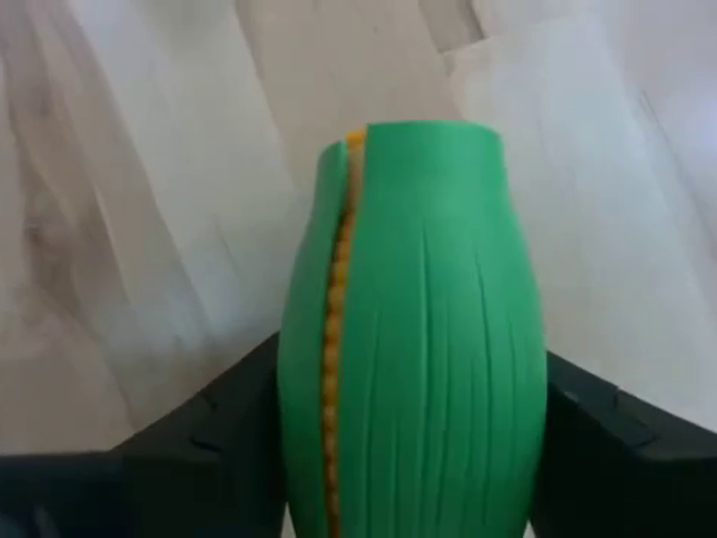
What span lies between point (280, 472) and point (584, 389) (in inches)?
2.05

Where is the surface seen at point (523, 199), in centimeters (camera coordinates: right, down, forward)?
(4.3, -1.8, 12.7)

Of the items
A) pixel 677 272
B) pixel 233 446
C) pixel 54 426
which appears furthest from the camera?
pixel 677 272

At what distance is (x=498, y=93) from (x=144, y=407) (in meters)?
0.119

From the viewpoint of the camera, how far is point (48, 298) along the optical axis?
11.3cm

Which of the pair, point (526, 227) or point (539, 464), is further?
point (526, 227)

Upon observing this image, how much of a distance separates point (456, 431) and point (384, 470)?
0.011m

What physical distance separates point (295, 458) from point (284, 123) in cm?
8.1

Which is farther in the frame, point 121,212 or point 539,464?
point 121,212

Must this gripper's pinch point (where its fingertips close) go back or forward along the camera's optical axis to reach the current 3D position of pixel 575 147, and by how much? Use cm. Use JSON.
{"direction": "forward", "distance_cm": 2.1}

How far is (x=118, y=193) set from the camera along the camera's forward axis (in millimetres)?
116

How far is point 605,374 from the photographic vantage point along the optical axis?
127 mm

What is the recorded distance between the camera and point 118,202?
0.380 ft

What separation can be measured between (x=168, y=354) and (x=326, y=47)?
0.086 meters

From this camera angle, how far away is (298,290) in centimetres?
8.0

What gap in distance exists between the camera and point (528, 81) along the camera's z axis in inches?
5.11

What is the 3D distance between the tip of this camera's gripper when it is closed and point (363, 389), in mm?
42

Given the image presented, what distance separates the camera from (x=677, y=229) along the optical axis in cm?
13.2

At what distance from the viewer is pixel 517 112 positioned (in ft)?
0.423

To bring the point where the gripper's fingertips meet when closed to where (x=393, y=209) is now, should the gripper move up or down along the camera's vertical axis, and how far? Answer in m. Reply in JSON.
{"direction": "up", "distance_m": 0.027}

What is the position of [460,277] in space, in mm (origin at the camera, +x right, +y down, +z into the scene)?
(15, 1, 71)

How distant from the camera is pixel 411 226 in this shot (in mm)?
73

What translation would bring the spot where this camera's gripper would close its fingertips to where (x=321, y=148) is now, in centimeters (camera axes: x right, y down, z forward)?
(-1.9, -4.9, 1.3)

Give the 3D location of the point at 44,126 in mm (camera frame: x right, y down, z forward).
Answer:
(-75, -34, 115)

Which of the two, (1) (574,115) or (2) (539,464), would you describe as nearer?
(2) (539,464)

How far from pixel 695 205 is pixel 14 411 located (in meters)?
0.180

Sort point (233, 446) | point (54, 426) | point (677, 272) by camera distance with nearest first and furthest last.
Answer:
point (233, 446) < point (54, 426) < point (677, 272)
